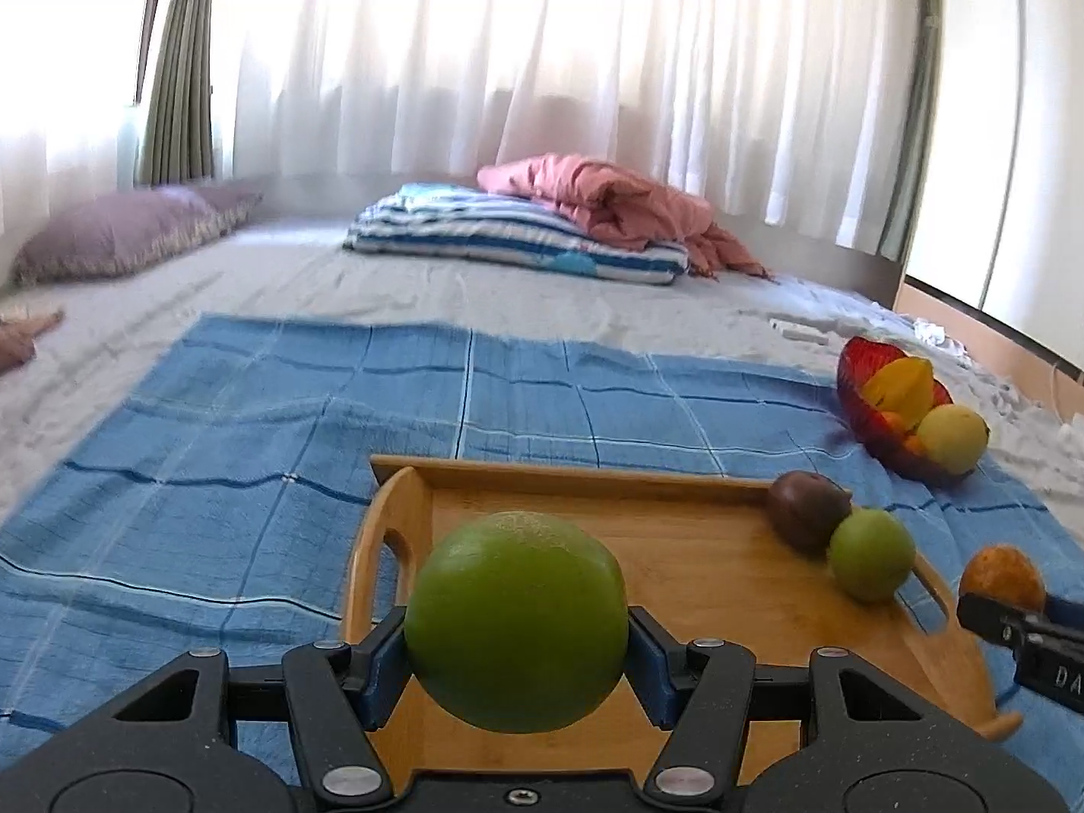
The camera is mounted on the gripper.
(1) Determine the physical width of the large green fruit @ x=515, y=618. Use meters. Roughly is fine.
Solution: 0.05 metres
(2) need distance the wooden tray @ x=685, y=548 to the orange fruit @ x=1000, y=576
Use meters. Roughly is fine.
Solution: 0.20 metres
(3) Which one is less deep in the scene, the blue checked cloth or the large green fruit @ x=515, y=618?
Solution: the large green fruit
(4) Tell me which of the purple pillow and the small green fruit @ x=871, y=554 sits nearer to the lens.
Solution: the small green fruit
